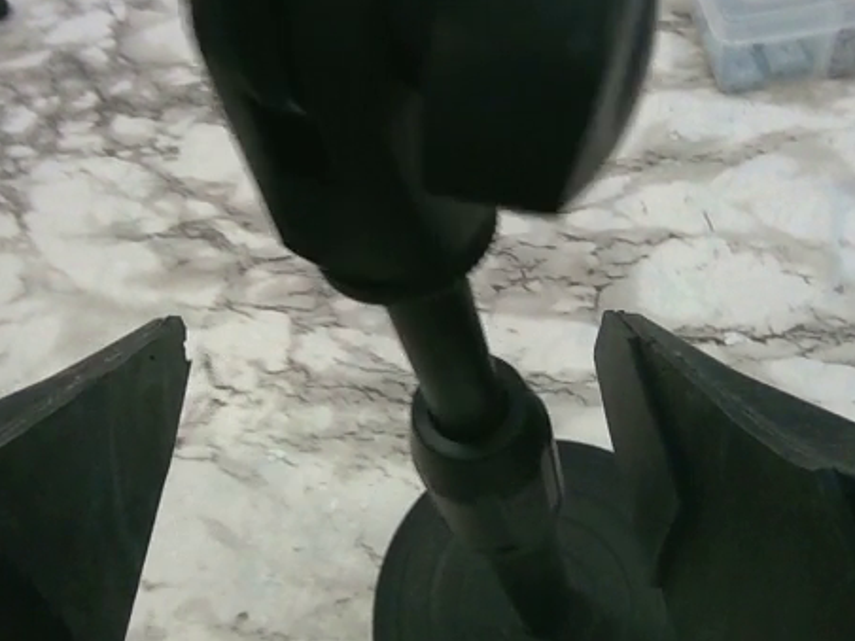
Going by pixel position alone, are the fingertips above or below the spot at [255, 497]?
above
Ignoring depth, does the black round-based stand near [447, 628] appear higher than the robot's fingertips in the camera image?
no
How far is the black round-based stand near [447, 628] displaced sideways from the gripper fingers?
right: 12 mm
